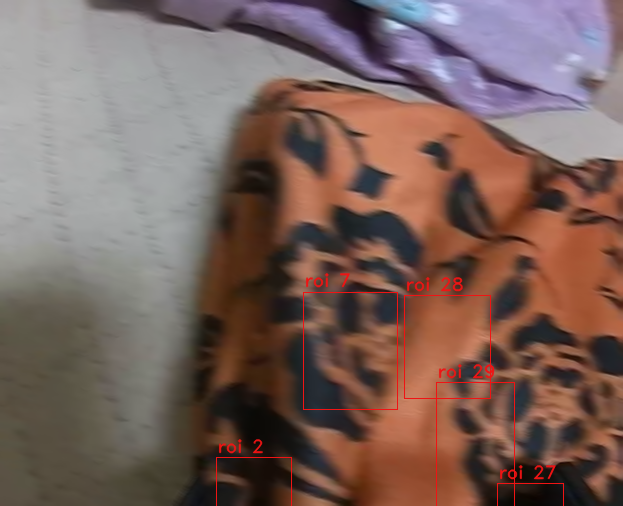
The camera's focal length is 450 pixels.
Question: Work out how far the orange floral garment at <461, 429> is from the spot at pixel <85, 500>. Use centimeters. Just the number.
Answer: 10.3

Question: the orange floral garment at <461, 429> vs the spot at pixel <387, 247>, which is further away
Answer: spot at pixel <387, 247>

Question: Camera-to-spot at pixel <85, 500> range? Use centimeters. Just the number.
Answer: 10.0

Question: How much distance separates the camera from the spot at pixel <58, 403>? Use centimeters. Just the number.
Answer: 11.5

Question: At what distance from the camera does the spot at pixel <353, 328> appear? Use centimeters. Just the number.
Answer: 9.5

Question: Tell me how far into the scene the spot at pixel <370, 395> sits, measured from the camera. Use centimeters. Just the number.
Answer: 8.9

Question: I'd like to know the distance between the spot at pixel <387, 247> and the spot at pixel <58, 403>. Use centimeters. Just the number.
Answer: 10.6

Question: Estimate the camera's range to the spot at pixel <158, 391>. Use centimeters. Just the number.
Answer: 12.4

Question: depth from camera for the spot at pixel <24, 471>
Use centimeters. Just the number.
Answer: 10.0

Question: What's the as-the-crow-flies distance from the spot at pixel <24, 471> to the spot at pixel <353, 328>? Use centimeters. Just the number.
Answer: 10.4

